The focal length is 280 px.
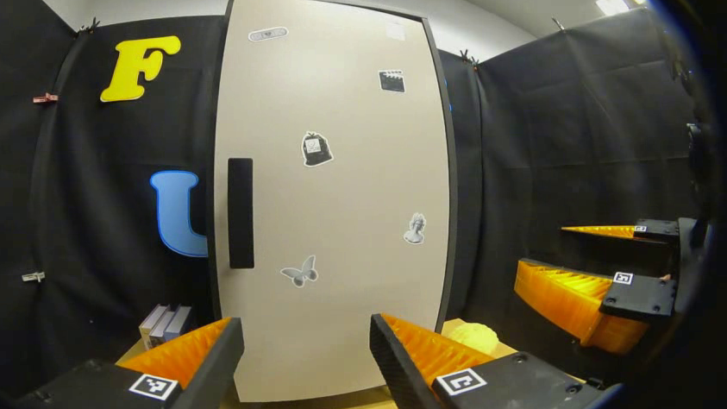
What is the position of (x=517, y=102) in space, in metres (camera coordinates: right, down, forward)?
(0.707, -0.474, 1.000)

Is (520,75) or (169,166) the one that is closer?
(169,166)

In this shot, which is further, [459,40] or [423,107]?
[459,40]

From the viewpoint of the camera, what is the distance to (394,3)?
1.02 metres

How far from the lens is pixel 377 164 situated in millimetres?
399

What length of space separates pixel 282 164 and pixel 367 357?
1.269 feet

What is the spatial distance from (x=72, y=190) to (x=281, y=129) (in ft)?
2.69

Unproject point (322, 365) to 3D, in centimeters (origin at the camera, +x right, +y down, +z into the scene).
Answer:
(-4.9, 30.5, 38.6)

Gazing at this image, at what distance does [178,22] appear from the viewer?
0.66 meters

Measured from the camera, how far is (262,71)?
1.134 feet

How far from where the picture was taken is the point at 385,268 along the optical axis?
407 millimetres

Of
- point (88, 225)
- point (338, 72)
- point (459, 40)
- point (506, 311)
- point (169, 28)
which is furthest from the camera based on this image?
point (459, 40)

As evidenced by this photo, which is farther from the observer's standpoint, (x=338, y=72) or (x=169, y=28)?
(x=169, y=28)

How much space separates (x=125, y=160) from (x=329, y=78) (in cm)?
72.5

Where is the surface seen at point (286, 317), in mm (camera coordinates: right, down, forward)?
(-103, 189, 363)

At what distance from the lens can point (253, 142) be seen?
0.35 meters

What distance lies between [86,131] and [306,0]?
0.84 metres

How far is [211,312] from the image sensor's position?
0.73 m

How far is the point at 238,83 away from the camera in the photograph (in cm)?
33.6

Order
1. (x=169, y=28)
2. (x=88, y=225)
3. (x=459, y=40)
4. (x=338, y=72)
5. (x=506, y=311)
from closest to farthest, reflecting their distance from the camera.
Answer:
(x=338, y=72)
(x=88, y=225)
(x=169, y=28)
(x=506, y=311)
(x=459, y=40)

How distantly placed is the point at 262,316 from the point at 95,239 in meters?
0.72

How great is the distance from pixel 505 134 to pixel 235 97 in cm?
108.7

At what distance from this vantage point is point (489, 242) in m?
1.07
